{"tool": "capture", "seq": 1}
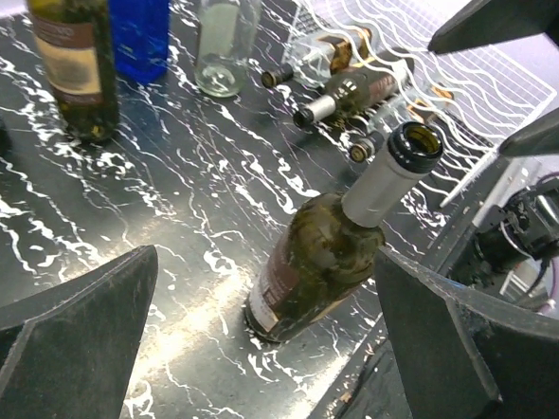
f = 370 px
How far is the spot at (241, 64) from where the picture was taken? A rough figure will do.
roughly 22 inches
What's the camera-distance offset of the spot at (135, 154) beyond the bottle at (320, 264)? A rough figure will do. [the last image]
roughly 9 inches
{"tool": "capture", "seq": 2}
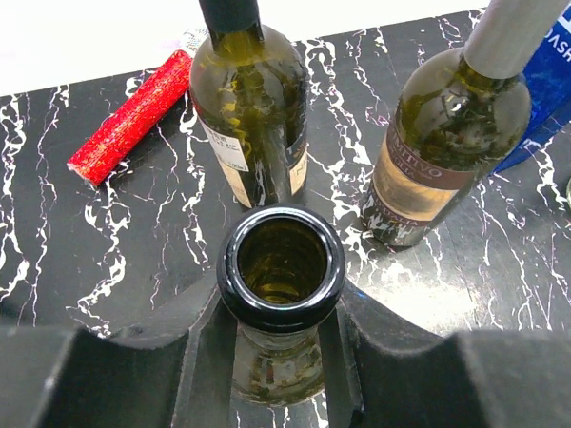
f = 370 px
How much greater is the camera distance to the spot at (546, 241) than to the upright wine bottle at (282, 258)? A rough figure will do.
roughly 10 inches
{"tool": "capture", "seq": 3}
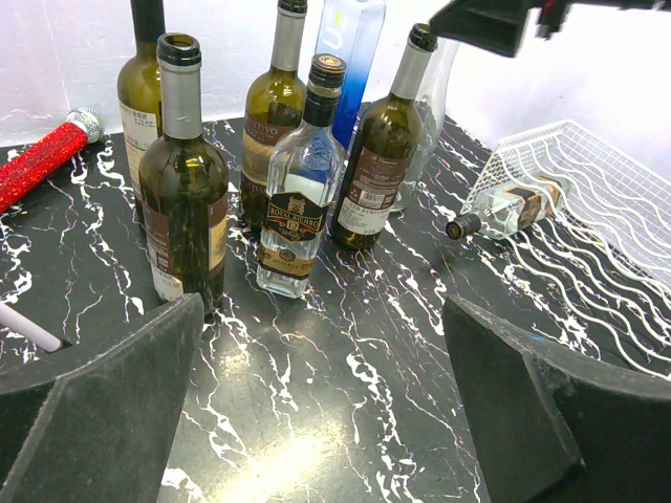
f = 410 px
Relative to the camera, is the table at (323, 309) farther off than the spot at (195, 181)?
yes
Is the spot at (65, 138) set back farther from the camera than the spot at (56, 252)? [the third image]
yes
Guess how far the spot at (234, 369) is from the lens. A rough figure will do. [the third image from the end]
roughly 15 inches
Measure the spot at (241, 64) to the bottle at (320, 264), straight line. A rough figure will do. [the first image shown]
roughly 16 inches
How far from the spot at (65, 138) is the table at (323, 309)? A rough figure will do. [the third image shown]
roughly 17 inches
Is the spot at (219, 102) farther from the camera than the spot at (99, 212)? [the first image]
yes
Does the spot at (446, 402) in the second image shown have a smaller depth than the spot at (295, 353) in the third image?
yes
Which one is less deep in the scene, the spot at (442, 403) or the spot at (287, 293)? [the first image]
the spot at (442, 403)
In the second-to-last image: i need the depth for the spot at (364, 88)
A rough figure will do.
roughly 18 inches
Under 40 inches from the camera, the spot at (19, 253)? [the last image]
yes
